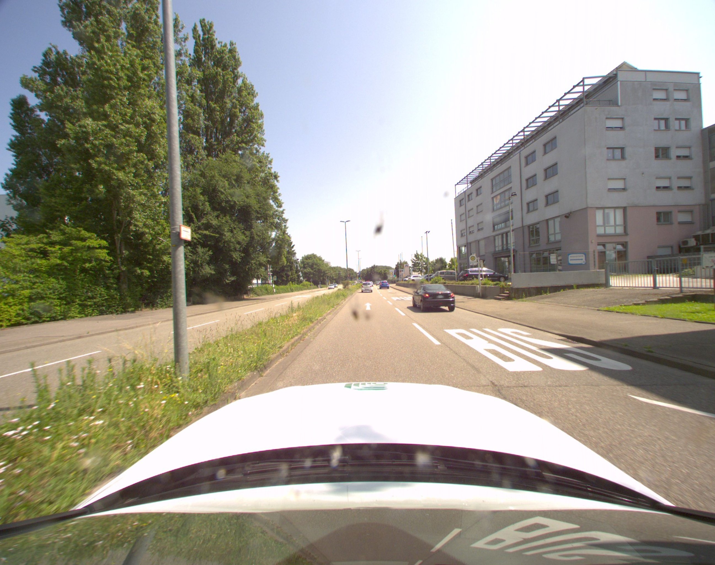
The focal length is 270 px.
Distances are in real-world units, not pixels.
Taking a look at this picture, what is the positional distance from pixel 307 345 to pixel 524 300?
1386 cm

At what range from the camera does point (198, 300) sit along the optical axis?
82.2ft

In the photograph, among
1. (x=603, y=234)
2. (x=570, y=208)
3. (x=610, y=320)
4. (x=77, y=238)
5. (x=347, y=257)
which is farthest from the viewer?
(x=347, y=257)

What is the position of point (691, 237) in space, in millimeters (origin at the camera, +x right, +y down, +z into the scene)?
(32143, -4168, 26097)

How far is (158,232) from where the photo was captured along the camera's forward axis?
1847 centimetres

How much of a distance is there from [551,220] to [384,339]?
106 feet

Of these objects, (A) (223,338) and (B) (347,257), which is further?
(B) (347,257)

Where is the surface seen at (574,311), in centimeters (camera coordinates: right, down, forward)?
(826, 117, 1042)

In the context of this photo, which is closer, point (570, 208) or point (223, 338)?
point (223, 338)

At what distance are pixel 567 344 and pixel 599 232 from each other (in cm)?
2777

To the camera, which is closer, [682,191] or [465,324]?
[465,324]

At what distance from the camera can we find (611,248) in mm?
25855

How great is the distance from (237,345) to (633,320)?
35.7 feet

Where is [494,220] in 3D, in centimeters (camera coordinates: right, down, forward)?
(2012, -907, 4072)

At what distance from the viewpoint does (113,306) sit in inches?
664

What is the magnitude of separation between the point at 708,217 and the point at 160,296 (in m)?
50.2

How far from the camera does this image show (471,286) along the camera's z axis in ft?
70.5

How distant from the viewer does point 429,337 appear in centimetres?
722

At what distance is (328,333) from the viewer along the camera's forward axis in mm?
7929

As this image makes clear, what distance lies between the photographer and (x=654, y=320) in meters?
7.73

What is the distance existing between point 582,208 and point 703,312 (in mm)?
22560

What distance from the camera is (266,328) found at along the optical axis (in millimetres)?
6556

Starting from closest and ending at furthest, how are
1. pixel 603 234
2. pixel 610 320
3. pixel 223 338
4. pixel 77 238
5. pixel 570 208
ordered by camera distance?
1. pixel 223 338
2. pixel 610 320
3. pixel 77 238
4. pixel 603 234
5. pixel 570 208
